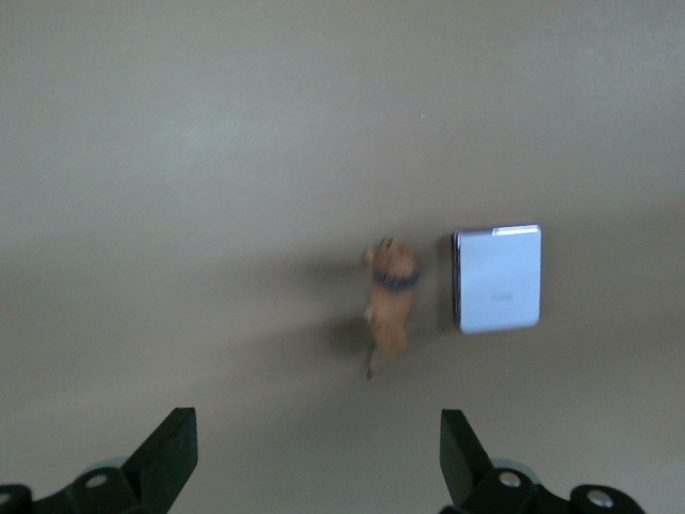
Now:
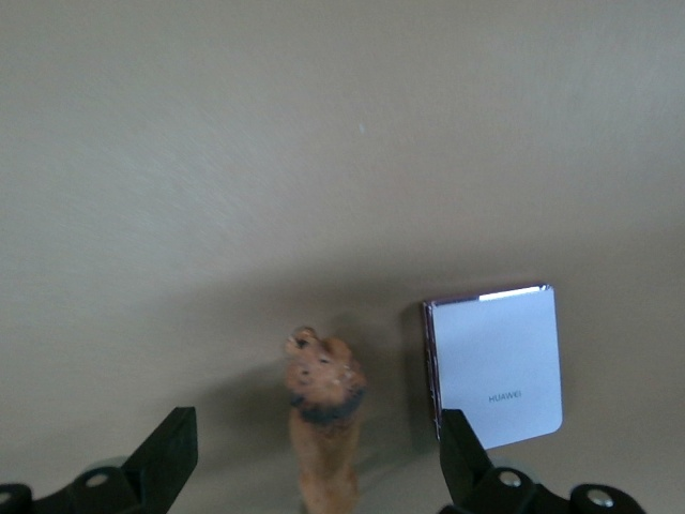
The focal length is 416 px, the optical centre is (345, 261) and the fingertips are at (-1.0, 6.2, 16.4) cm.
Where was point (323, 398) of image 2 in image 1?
[399, 275]
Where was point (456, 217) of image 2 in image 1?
[481, 178]
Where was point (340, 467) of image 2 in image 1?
[400, 319]
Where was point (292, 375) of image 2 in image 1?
[381, 262]
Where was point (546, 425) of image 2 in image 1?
[527, 321]
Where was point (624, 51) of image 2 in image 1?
[610, 67]
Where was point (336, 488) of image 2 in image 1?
[396, 332]
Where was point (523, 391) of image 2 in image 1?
[514, 296]
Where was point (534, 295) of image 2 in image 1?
[527, 234]
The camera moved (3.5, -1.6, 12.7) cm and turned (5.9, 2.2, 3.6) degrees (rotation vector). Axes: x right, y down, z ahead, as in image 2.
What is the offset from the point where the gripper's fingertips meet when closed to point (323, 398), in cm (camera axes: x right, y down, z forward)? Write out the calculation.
Match in image 1: (399, 275)
Lens distortion: small
Without the rotation = (399, 275) rotated by (-5.9, -2.2, -3.6) degrees = (385, 315)
Parallax in y = 315 - 398 = -83 px
Pixels from centre = 315 - 261 = 54 px
Depth = (focal length * move down - pixels from centre * move ahead) / parallax = (416 * (-1.6) - 54 * 12.7) / (-83) = (-665.6 - 685.8) / (-83) = -1351.4 / (-83) = 16.3 cm
Right of the camera = (x - centre x) * depth / focal length = (323 - 345) * 16.3 / 416 = -0.9 cm
Down from the camera = (y - centre y) * depth / focal length = (398 - 261) * 16.3 / 416 = 5.4 cm
Offset = (right, down, depth) - fingertips = (-0.9, 5.4, 16.3) - (-1.0, 6.2, 16.4) = (0.1, -0.8, -0.1) cm
Between the fingers? yes
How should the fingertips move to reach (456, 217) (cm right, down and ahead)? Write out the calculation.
Match in image 1: (481, 178)
Lens distortion: small
Without the rotation = (481, 178) rotated by (-5.9, -2.2, -3.6) degrees = (458, 215)
Parallax in x = 458 - 456 = 2 px, too small to triangulate
Depth by eye: about 23.4 cm
Right of the camera = (x - centre x) * depth / focal length = (456 - 345) * 23.4 / 416 = 6.2 cm
Down from the camera = (y - centre y) * depth / focal length = (217 - 261) * 23.4 / 416 = -2.5 cm
Offset = (right, down, depth) - fingertips = (6.2, -2.5, 23.4) - (-1.0, 6.2, 16.4) = (7.2, -8.7, 7.0) cm
Between the fingers? no
